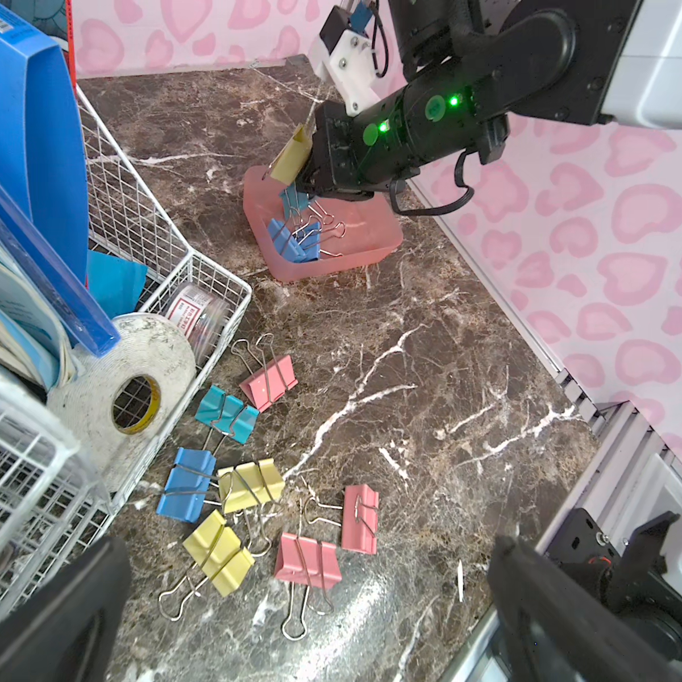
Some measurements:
Suppose the tape roll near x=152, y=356 and the pink clip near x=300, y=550 trade spots. Would the tape roll then be the one farther right in the image? Yes
If this shot were printed on clear film and looked at from the front, would the tape roll appear on the right or left of the pink clip? Left
